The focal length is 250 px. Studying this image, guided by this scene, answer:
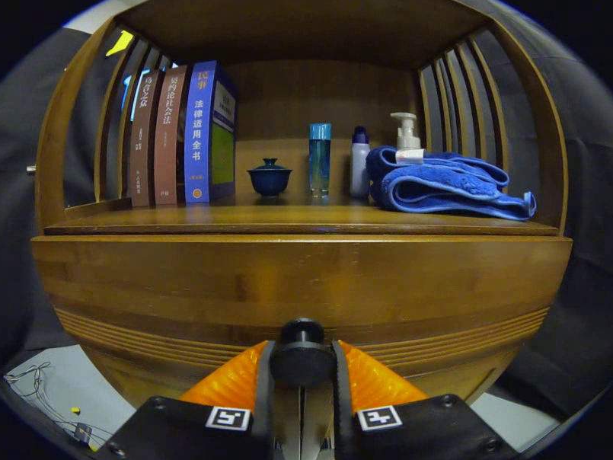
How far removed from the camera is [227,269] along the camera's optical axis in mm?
148

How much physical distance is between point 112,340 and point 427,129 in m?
0.653

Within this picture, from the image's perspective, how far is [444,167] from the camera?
0.727 feet

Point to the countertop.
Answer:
(300, 219)

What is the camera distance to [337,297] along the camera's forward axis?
0.504 feet

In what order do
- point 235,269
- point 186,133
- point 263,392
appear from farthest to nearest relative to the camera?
point 186,133 > point 235,269 > point 263,392

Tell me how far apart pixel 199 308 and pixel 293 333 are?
0.068 m

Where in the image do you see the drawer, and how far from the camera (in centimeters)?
[300,285], 15.1 centimeters

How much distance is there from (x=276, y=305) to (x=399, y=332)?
9.4 centimetres

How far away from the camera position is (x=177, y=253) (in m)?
0.145

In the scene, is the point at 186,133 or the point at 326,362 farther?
the point at 186,133

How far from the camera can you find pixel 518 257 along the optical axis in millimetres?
151

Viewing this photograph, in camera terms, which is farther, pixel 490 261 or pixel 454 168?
pixel 454 168

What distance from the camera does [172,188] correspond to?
315mm

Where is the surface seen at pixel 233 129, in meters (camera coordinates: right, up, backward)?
(-0.141, 0.227, -0.438)

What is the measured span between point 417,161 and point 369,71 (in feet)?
1.307

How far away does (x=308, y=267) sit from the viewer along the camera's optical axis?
0.149 m

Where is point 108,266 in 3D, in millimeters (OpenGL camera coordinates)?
(-152, -29, -145)

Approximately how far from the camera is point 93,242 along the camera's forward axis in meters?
0.140
